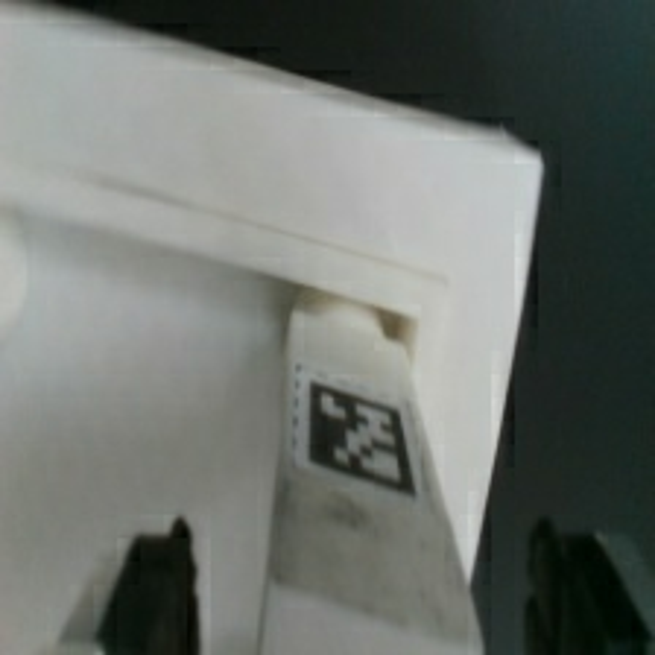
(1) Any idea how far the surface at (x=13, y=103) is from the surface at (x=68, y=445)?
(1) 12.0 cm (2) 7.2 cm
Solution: (2)
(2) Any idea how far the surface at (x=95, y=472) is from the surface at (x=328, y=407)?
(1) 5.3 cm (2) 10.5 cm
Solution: (2)
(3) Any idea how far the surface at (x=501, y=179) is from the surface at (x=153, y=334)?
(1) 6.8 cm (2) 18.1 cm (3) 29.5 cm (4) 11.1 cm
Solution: (4)
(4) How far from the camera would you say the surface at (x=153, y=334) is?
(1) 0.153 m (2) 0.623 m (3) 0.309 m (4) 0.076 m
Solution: (1)
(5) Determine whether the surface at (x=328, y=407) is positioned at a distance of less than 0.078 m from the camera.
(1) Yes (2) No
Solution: (2)
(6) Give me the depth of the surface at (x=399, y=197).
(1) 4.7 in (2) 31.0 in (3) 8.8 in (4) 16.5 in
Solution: (1)
